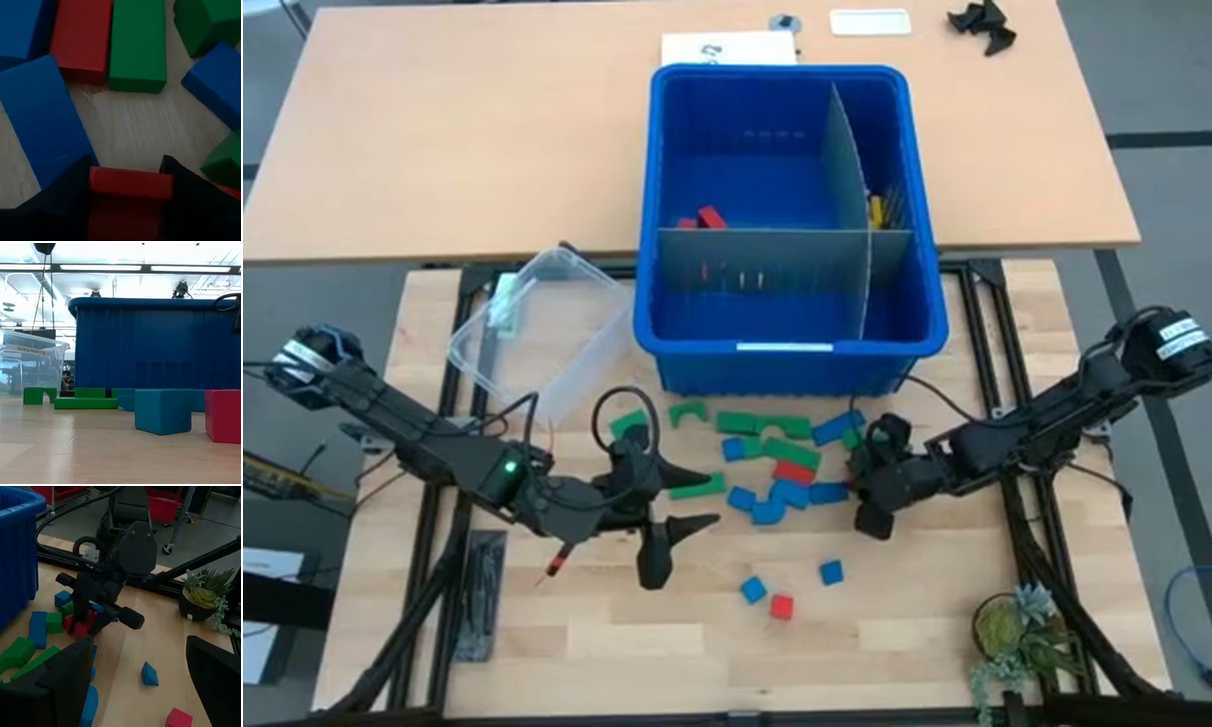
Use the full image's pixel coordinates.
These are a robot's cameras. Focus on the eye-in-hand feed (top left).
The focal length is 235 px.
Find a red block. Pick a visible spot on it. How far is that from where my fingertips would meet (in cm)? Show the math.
Where the fingertips would meet: pixel (126, 165), depth ≈ 10.9 cm
Red block: pixel (130, 184), depth ≈ 7.8 cm
Ahead = object depth - fingertip depth = 7.8 - 10.9 = -3.1 cm
Right of the fingertips ≈ -0.1 cm
Down from the fingertips ≈ 0.1 cm
Straight-line distance = √(ahead² + right² + down²) = √((-3.1)² + (-0.1)² + 0.1²) = 3.1 cm
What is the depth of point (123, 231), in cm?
8.7
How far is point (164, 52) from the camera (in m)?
0.125
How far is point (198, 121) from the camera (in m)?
0.129
